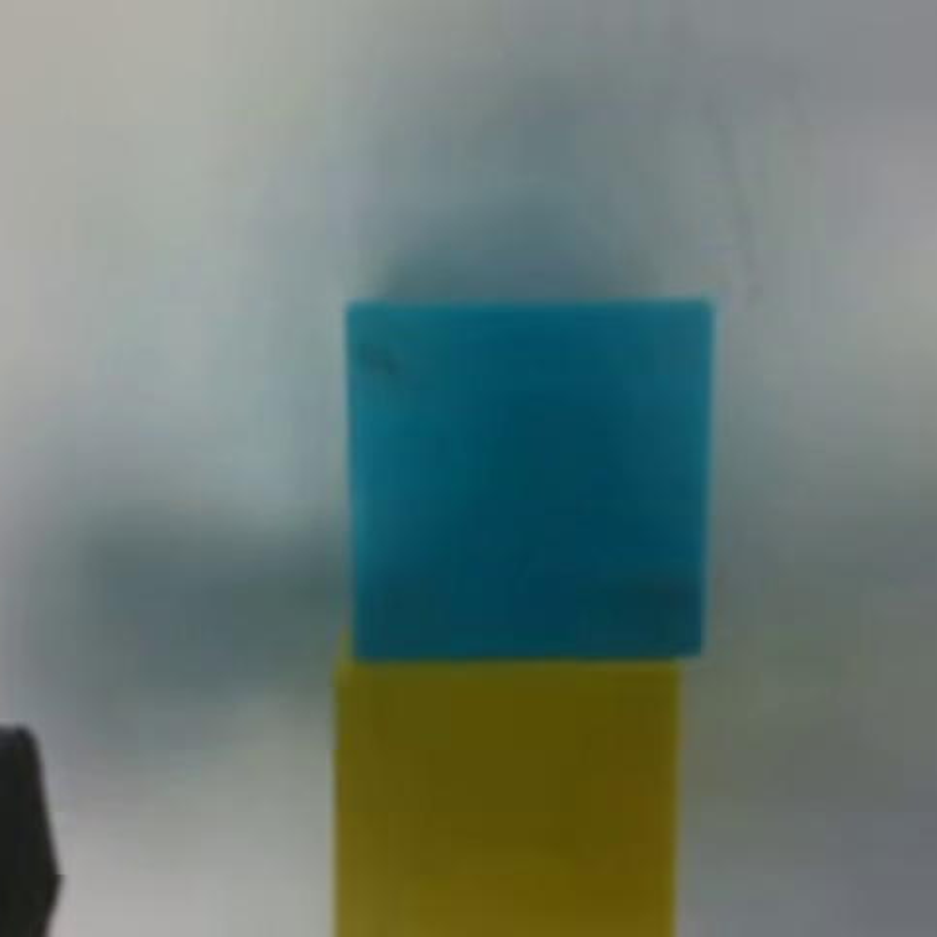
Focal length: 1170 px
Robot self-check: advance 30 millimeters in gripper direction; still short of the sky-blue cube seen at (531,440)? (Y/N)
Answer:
N
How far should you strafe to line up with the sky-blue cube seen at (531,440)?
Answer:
Right by 5 millimeters
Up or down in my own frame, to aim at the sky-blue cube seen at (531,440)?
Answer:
Up
